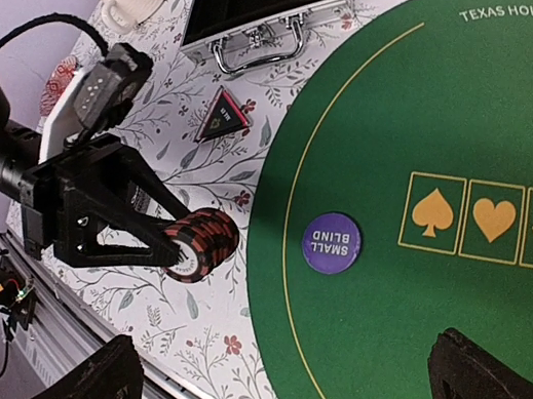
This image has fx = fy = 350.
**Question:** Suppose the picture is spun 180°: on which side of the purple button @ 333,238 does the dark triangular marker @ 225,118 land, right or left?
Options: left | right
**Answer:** right

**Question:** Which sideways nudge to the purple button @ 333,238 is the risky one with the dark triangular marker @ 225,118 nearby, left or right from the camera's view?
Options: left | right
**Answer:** left

